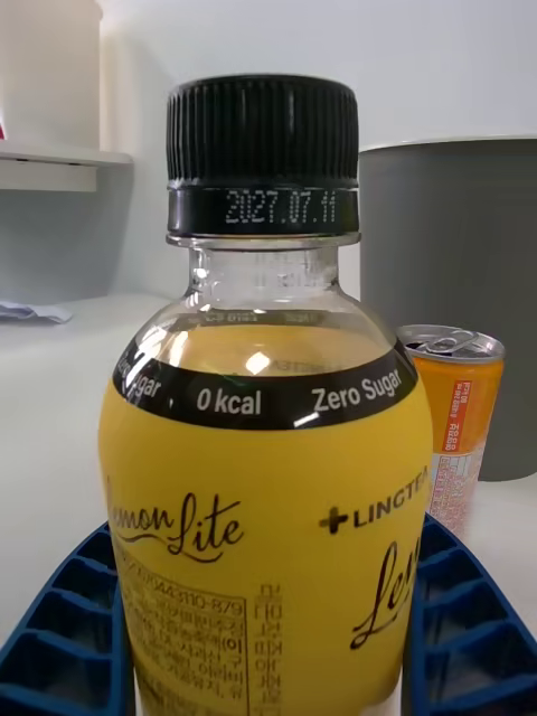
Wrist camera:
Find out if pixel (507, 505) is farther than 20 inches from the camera nope
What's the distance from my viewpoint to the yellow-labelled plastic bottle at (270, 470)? approx. 7 centimetres
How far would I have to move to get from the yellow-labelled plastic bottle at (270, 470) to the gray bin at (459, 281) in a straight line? approx. 24 centimetres
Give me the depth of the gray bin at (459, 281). approx. 27 centimetres
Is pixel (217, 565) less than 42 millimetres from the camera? nope
